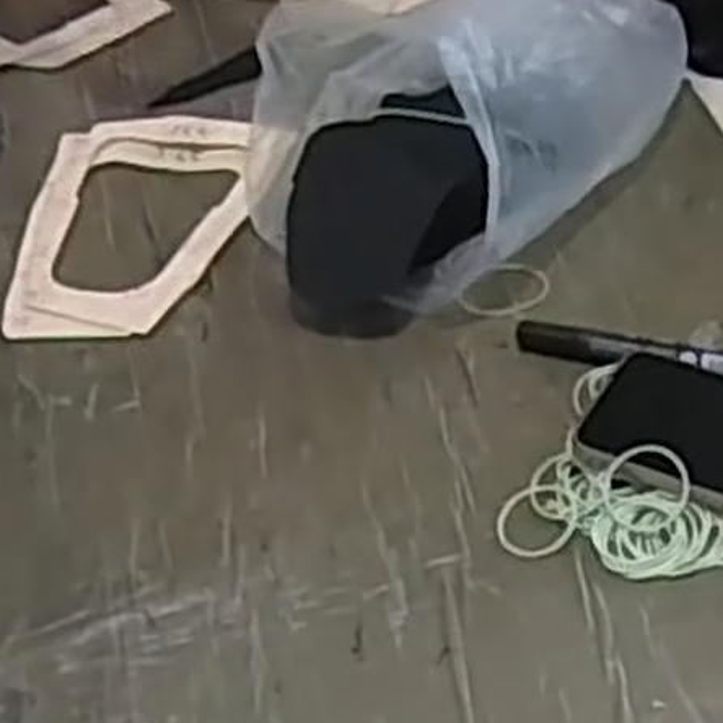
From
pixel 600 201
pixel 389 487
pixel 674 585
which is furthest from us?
pixel 600 201

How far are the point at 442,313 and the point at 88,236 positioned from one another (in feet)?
0.837

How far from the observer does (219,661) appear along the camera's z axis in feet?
1.999

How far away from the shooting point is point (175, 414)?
2.430ft

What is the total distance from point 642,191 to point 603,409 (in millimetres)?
206

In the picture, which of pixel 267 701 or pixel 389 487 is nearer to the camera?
pixel 267 701

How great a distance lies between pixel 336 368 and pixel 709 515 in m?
0.234

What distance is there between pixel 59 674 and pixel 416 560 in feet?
0.578

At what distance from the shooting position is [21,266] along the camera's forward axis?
86.1cm

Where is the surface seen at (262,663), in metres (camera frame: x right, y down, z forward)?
(-0.046, 0.141, 0.603)

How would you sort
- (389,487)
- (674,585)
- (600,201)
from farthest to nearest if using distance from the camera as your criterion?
(600,201)
(389,487)
(674,585)

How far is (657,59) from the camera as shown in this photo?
803 mm

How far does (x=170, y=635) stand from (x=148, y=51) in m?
0.535

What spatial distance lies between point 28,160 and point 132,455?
306 millimetres

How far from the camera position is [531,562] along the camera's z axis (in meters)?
0.613

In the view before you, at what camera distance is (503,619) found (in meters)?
0.592

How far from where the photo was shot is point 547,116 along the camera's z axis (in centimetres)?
73.3

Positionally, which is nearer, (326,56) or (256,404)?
(256,404)

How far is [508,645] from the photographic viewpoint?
581 millimetres

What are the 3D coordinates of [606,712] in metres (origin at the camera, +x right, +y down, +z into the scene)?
(0.106, 0.152, 0.545)

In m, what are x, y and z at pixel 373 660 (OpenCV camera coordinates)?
(0.005, 0.138, 0.593)

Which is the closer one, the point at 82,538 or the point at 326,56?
the point at 82,538

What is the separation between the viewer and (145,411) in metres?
0.749
